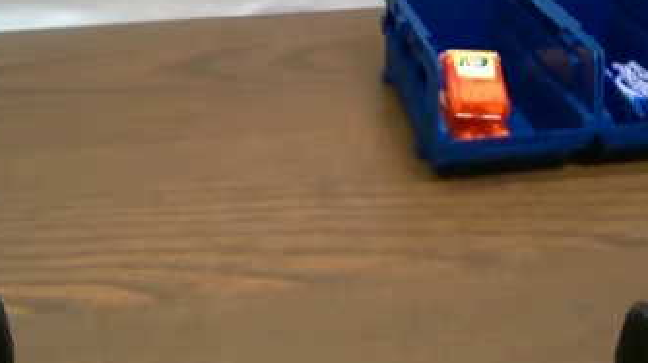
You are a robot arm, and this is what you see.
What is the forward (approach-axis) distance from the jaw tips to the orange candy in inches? 11.7 inches
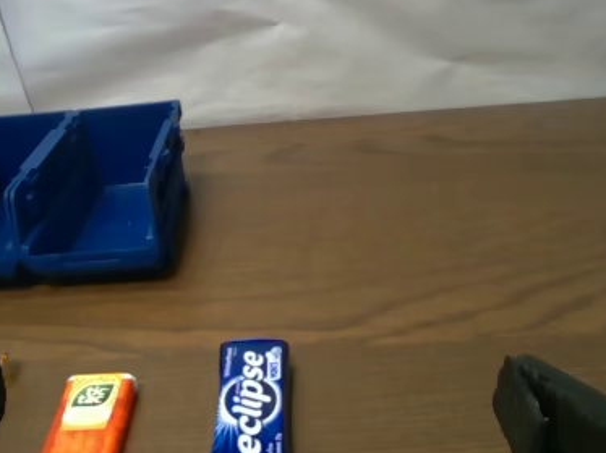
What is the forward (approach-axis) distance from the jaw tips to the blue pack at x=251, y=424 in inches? 3.9 inches
